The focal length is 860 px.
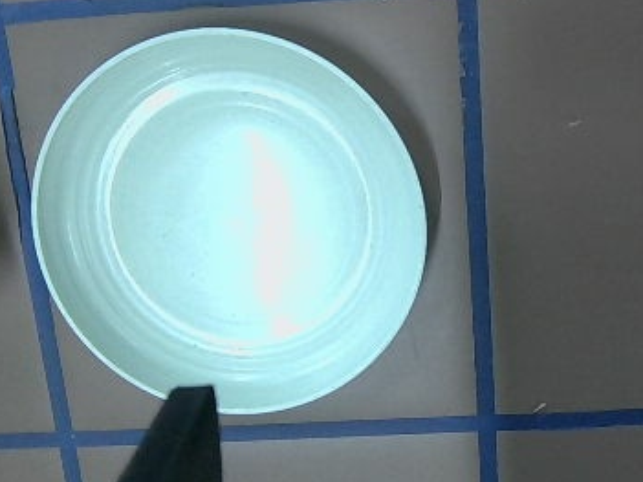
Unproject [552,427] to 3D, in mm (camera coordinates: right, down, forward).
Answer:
(126, 103, 465)

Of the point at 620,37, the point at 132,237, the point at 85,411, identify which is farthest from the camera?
the point at 85,411

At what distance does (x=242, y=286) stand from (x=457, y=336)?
0.12 meters

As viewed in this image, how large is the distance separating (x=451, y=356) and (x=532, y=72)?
0.516ft

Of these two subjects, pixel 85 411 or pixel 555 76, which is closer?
pixel 555 76

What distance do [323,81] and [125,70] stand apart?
0.10 metres

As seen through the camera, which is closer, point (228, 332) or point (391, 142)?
point (391, 142)

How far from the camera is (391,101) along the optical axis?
42.6 centimetres

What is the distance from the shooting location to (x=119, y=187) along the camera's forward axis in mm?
451

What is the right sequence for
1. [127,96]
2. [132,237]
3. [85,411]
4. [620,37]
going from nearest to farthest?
1. [620,37]
2. [127,96]
3. [132,237]
4. [85,411]

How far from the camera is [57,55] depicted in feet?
1.46

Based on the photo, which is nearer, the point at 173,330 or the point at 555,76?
the point at 555,76

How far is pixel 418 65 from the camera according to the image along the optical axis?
419 millimetres

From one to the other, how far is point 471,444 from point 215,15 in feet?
0.87

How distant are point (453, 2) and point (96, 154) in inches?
7.63

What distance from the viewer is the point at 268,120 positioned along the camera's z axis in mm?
431

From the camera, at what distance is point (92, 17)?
0.44 meters

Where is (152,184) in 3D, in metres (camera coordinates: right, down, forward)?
(-0.086, -0.029, 0.450)

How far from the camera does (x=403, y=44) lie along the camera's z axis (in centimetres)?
41.7

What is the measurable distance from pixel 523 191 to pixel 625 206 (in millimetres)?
53

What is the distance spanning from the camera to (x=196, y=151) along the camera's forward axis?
442mm

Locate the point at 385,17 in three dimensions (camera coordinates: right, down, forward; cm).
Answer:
(3.1, -11.0, 41.5)

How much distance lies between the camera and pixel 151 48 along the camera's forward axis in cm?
41.5
